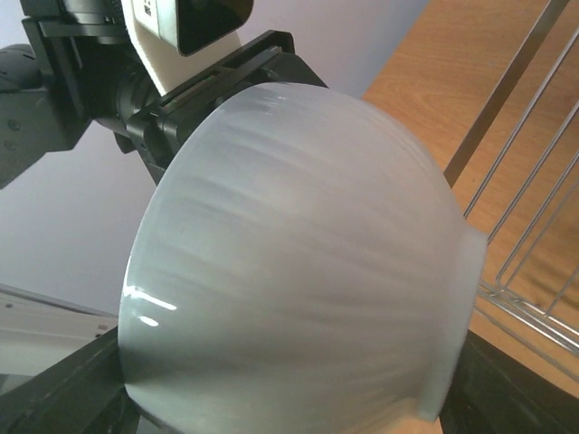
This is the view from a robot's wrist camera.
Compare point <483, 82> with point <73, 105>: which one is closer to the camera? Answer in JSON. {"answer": "point <73, 105>"}
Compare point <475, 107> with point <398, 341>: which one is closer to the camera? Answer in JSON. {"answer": "point <398, 341>"}
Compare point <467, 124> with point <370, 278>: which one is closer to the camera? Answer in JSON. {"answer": "point <370, 278>"}
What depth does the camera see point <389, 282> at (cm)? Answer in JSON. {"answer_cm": 7.5}
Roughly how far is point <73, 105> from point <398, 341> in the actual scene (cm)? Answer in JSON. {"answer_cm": 21.3}
